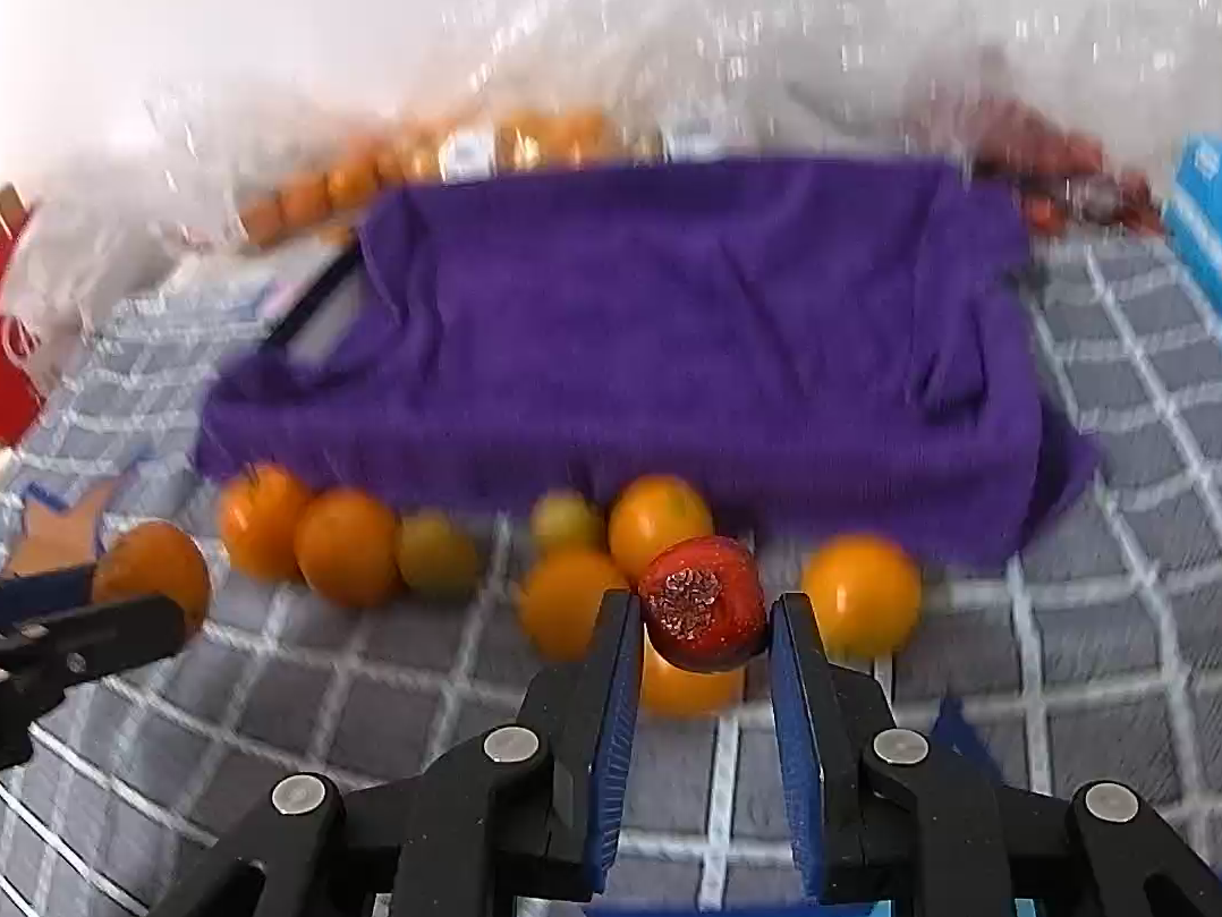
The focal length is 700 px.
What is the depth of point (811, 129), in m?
0.366
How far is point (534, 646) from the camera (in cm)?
18.9
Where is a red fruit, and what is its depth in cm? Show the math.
Pixel: (702, 602)
Edge pixels: (686, 539), (721, 671)
Span in pixels = sqrt((721 - 686)**2 + (671 - 539)**2) = 137 px
True span ~ 2.3 cm
Distance = focal length * true span / span in pixels = 700 * 2.3 / 137 = 11.8 cm
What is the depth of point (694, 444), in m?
0.198
